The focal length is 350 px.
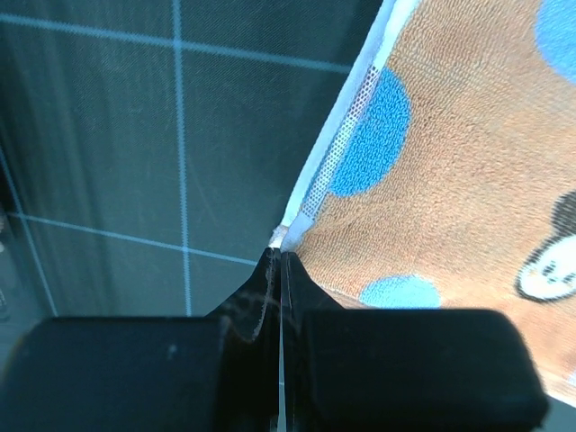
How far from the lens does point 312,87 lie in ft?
0.478

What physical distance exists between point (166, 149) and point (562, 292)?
20.2 cm

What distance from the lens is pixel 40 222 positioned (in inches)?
8.32

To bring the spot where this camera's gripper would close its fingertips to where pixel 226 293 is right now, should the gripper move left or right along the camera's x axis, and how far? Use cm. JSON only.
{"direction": "left", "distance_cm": 3.5}

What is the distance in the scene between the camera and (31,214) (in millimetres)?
209

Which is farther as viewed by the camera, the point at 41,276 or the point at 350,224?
the point at 41,276

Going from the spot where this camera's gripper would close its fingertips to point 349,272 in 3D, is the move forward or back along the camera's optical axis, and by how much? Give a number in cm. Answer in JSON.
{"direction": "forward", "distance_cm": 1.9}

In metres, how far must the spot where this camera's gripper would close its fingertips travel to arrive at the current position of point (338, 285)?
0.039

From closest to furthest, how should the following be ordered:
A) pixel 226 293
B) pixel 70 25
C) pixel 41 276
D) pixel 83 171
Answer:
1. pixel 70 25
2. pixel 83 171
3. pixel 226 293
4. pixel 41 276

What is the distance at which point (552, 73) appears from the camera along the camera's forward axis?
0.394ft

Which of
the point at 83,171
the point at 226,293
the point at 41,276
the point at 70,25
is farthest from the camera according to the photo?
the point at 41,276

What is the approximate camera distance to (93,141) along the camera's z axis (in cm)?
17.6

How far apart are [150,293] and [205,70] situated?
0.147 m

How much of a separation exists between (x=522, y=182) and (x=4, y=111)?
0.242m

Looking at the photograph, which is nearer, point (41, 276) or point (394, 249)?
point (394, 249)

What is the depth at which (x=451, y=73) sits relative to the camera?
0.124 m

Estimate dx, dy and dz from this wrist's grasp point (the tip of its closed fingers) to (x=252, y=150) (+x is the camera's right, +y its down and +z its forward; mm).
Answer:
(-14, -50, 15)

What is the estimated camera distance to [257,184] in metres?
0.174

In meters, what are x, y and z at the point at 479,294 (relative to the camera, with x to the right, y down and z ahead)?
(0.093, 0.038, 0.172)

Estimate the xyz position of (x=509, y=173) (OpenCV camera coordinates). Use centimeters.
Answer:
(8.8, -1.8, 14.0)

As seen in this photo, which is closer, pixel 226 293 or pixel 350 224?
pixel 350 224

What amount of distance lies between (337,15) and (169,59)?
0.072 metres

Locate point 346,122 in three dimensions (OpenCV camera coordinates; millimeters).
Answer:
(22, -36, 135)

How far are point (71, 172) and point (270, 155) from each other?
0.364 ft

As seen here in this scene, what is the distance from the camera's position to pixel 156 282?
222mm

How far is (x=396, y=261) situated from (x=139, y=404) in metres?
0.148

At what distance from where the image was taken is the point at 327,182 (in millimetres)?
147
